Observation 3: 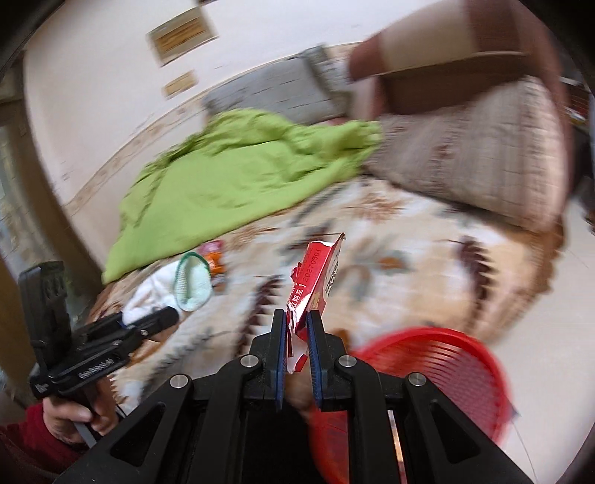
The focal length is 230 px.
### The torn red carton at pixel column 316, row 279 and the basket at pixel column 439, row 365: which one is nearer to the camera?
torn red carton

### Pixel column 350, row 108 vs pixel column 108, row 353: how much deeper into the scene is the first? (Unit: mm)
750

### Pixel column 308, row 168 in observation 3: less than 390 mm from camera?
nope

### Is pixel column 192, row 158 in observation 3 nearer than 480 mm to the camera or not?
nope

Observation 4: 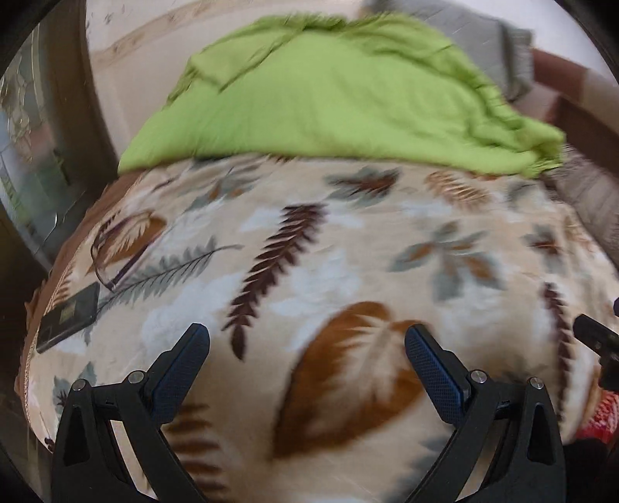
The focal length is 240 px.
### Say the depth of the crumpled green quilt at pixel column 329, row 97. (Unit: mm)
429

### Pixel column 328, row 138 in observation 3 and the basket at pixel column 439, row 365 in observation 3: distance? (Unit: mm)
661

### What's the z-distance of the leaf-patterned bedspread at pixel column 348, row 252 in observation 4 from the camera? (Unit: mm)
271

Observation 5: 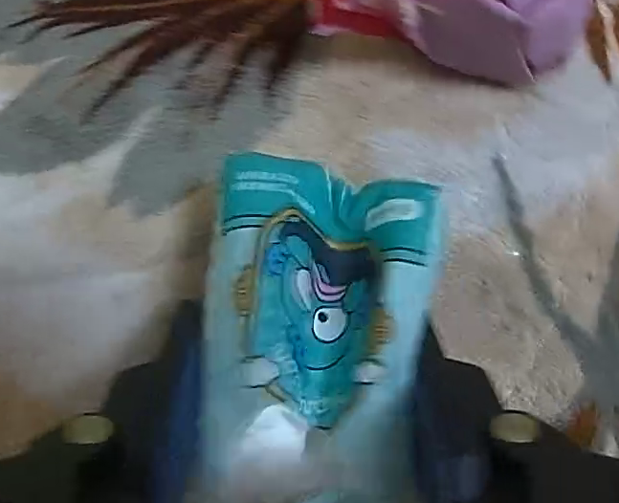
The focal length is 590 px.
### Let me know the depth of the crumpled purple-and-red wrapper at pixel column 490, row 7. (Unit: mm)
128

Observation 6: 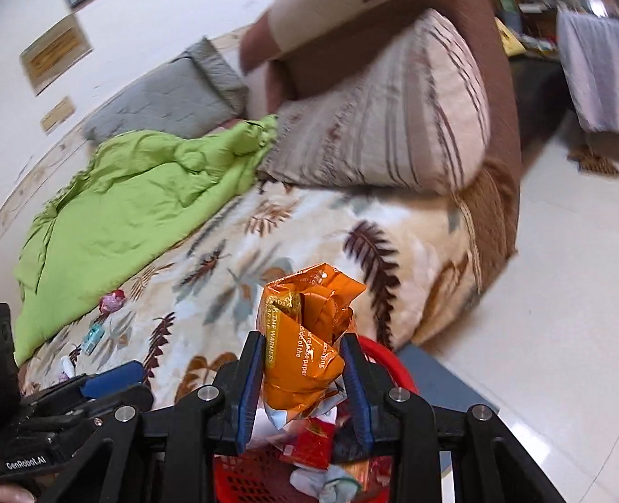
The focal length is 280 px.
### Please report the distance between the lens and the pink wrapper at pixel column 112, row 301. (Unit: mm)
541

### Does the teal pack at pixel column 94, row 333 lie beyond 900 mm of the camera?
nope

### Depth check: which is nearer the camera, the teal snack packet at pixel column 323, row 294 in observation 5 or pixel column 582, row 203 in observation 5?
teal snack packet at pixel column 323, row 294 in observation 5

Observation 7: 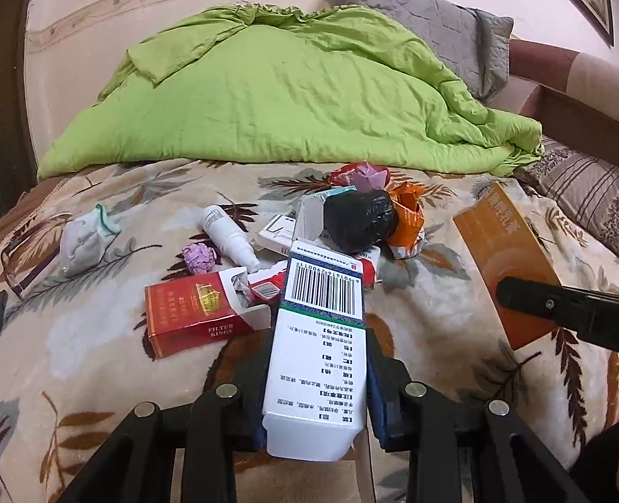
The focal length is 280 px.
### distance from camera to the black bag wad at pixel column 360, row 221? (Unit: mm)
243

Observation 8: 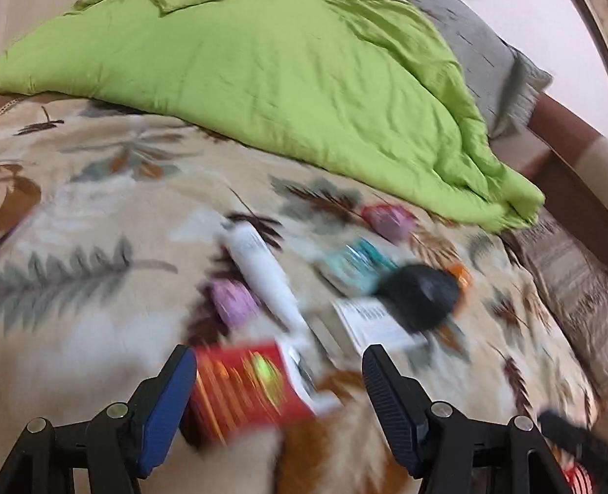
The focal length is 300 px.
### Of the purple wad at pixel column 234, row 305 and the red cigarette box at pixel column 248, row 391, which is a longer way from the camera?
purple wad

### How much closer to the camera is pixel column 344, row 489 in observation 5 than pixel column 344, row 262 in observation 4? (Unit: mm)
167

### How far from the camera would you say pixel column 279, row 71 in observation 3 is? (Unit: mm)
752

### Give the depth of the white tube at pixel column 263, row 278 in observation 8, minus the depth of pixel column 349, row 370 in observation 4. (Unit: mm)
53

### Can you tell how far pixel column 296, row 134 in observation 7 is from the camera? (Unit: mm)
489

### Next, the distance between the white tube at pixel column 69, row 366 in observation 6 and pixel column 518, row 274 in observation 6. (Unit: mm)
1226

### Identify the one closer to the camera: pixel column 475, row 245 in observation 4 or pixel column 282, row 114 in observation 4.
pixel column 475, row 245 in observation 4

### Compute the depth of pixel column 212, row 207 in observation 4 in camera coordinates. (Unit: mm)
342

